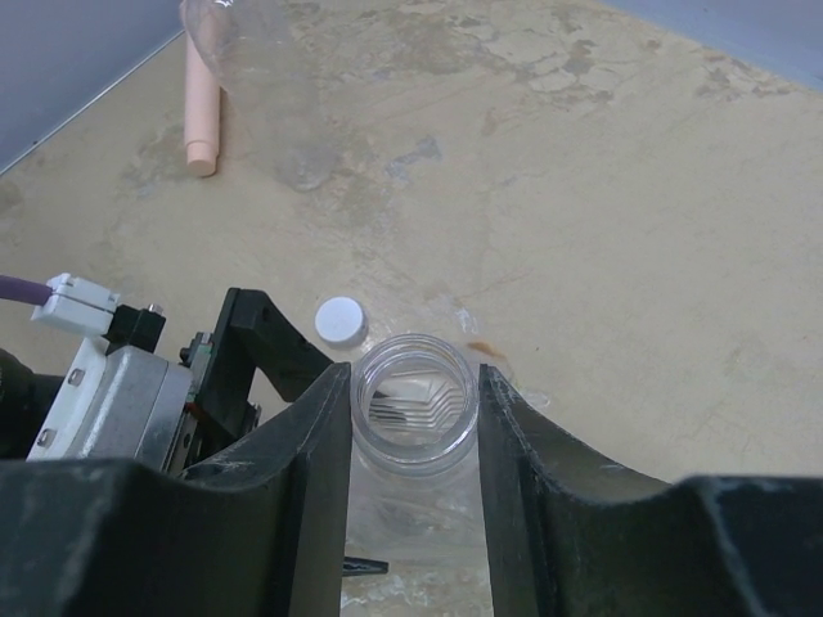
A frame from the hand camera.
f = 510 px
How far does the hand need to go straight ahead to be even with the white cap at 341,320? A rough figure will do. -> It's 17 centimeters.
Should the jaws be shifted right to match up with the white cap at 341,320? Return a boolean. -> False
